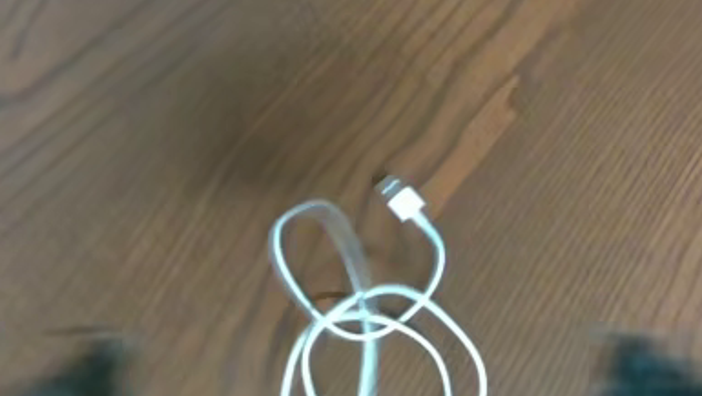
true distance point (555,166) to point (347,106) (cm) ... 12.8
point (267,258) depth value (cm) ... 33.9
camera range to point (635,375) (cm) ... 8.4
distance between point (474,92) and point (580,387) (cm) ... 17.5
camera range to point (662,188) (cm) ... 33.0
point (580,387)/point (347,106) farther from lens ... point (347,106)
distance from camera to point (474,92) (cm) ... 35.9
